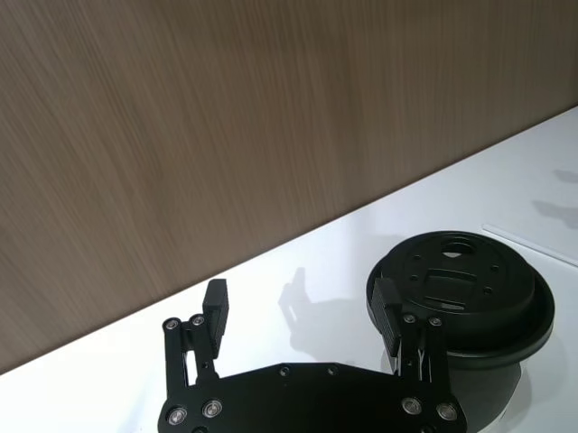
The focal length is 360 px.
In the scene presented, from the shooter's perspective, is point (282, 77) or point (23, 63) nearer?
point (23, 63)

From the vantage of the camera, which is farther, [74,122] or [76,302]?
[76,302]

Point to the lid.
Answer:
(456, 280)

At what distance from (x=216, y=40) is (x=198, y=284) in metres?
0.251

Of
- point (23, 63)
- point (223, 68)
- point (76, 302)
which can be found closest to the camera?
point (23, 63)

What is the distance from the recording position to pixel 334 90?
36.8 centimetres

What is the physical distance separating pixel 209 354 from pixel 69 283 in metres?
0.277

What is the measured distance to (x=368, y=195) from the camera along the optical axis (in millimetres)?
451

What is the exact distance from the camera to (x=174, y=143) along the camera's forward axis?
324mm

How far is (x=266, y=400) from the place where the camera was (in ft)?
0.321

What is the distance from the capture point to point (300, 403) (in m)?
0.097

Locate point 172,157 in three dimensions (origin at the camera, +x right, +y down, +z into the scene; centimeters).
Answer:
(-10.7, -5.9, 32.8)

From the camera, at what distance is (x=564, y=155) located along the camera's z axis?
47.2 cm

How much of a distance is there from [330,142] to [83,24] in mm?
244

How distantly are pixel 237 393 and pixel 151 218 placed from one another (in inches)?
10.87

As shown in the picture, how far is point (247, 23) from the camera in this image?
12.11 inches

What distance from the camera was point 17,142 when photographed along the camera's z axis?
27.3 cm

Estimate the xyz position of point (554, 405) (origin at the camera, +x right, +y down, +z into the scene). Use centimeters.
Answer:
(17.2, 12.0, 22.8)
